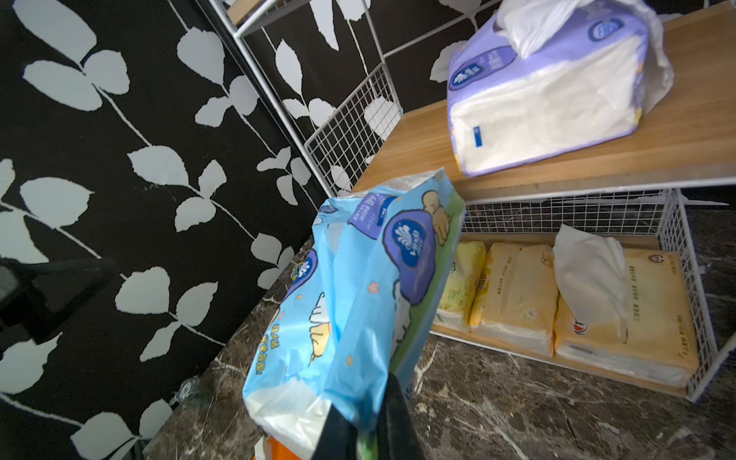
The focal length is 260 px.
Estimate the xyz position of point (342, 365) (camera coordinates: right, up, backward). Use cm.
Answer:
(-0.6, -3.5, -7.5)

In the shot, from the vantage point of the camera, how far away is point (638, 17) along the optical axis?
0.422 ft

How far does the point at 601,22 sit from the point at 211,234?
0.698 m

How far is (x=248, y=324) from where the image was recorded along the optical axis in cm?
63.1

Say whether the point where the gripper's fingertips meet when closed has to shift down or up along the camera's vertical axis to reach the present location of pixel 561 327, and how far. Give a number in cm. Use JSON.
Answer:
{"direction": "down", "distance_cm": 3.9}

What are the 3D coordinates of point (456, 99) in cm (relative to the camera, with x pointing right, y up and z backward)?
(5.9, 8.2, -16.4)

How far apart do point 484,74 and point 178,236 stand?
2.117ft

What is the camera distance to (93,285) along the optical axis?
8.87 inches

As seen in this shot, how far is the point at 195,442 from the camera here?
71 mm

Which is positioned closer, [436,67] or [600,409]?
[600,409]

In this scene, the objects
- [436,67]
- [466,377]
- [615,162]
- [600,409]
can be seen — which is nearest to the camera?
[615,162]

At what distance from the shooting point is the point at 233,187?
64.4cm

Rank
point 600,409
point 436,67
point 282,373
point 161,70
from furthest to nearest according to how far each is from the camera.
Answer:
1. point 161,70
2. point 436,67
3. point 600,409
4. point 282,373

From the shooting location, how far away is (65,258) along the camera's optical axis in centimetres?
45.4

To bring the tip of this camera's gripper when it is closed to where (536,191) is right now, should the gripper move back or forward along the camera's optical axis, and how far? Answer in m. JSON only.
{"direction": "forward", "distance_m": 0.074}

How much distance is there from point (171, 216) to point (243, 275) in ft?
0.679

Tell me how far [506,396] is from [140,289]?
68.0 centimetres

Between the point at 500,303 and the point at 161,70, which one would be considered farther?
the point at 161,70

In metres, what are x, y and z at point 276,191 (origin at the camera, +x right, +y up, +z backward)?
(-0.248, 0.117, -0.726)

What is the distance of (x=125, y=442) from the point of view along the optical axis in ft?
1.758

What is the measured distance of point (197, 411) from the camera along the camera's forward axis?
7.2 cm

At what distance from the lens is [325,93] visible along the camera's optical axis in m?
0.587

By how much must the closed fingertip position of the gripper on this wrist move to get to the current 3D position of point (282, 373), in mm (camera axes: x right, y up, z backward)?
(-35, -4, -15)

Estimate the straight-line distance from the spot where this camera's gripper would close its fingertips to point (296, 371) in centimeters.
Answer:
3.1

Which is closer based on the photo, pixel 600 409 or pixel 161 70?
pixel 600 409

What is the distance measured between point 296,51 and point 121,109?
0.353 meters

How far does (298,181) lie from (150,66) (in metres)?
0.382
